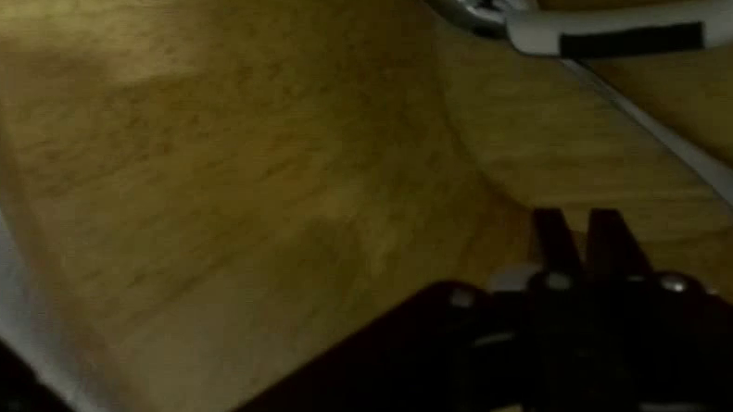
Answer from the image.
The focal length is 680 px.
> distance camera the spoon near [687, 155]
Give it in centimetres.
24
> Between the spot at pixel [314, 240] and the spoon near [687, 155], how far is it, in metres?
0.14
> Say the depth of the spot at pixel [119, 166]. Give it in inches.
8
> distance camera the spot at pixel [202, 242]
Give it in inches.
9
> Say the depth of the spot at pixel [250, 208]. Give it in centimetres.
24
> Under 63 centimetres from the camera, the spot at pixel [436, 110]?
Yes
